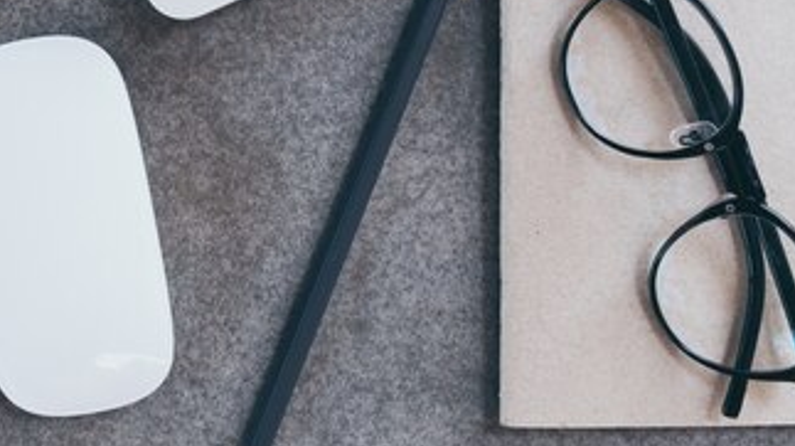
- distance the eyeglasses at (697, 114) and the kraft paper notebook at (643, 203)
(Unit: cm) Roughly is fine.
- They're about 3 centimetres apart.
